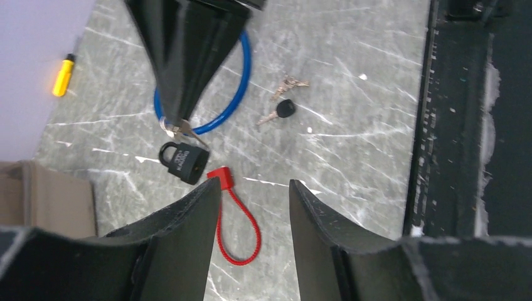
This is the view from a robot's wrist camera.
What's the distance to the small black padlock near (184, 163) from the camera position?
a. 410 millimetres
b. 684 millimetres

a

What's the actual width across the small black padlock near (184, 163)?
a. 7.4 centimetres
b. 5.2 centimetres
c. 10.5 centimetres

b

